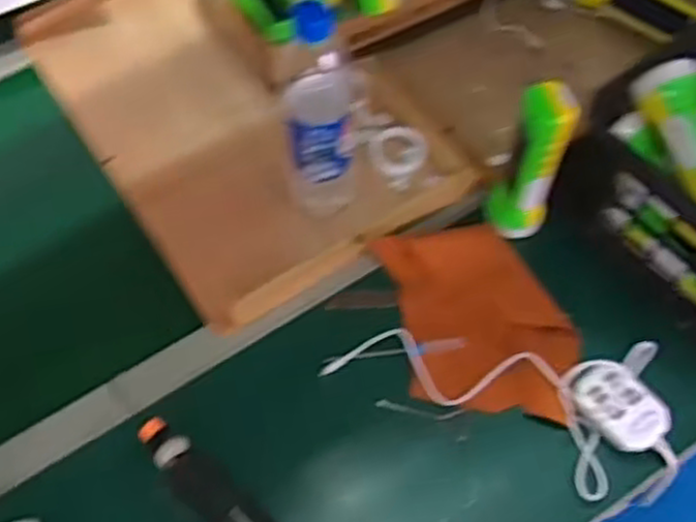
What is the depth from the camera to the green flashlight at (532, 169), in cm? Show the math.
Edges: (560, 81), (506, 238)
Physical size across the line of sight ~ 14.8 cm
Apparent size = sqrt((560 - 506)**2 + (238 - 81)**2) = 166 px
Focal length ~ 780 px
Depth = focal length * physical size / apparent size = 780 * 14.8 / 166 = 69.5 cm
